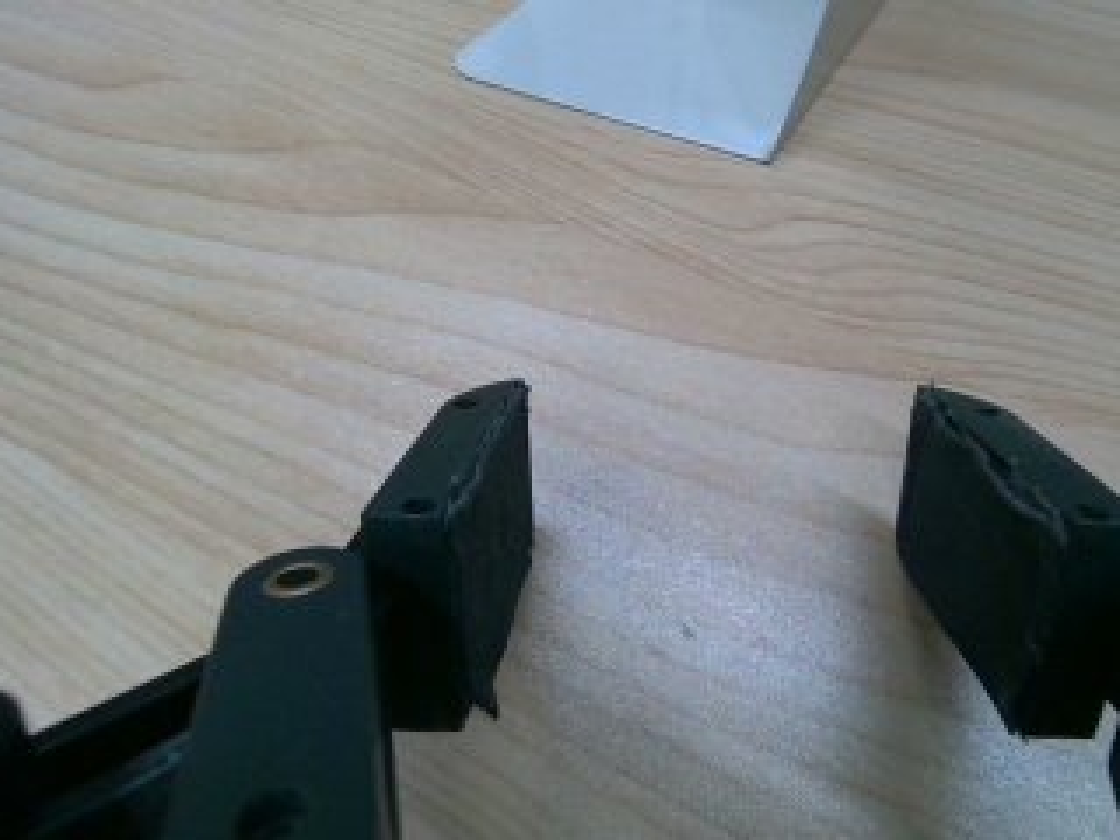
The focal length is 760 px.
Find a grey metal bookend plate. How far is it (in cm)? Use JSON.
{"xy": [705, 71], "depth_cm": 18.0}
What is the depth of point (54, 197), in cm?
15.0
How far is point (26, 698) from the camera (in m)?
0.092
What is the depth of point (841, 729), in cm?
9.3
